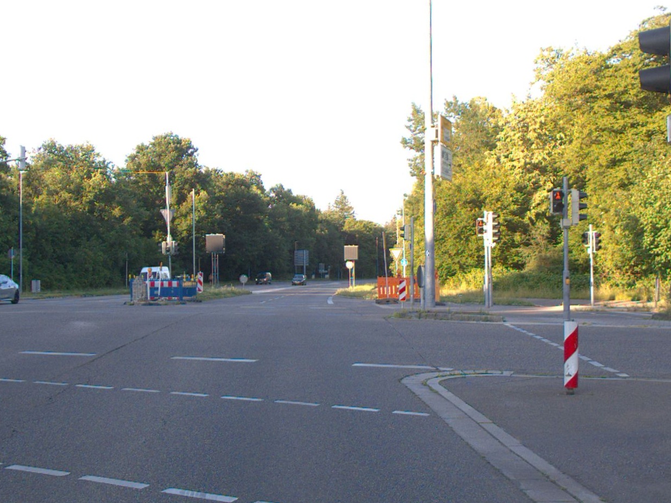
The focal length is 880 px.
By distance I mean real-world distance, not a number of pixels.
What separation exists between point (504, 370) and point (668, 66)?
678cm

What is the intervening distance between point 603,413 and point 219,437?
156 inches

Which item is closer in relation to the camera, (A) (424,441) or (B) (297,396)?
(A) (424,441)

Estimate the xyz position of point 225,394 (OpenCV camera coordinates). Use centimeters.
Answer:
(-129, 159, 1018)

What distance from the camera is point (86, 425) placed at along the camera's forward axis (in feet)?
26.9

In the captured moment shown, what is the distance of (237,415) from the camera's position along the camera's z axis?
28.7 feet

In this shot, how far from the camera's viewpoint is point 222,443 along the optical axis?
24.4ft

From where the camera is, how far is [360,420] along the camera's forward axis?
8.61 metres

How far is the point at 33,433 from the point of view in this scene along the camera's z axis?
25.6 ft

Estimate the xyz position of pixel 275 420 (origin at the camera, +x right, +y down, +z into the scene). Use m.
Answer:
(-0.59, 1.58, 8.54)

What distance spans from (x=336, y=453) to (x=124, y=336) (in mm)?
12354

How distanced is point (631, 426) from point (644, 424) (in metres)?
0.18

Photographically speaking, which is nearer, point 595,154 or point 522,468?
point 522,468

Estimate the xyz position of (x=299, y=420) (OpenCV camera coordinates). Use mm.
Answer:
(-344, 1564, 8494)

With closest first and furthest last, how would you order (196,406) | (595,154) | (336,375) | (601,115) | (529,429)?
(529,429)
(196,406)
(336,375)
(595,154)
(601,115)

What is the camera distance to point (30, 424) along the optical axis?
8278 millimetres

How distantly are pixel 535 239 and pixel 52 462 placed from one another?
58479mm

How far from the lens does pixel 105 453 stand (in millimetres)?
7050

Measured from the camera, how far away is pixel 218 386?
10952mm

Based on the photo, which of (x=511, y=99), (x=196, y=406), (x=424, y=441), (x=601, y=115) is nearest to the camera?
(x=424, y=441)

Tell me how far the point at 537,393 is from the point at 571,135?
57.8 meters

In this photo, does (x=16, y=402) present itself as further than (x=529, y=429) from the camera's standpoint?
Yes

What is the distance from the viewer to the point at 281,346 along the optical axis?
15.9 meters
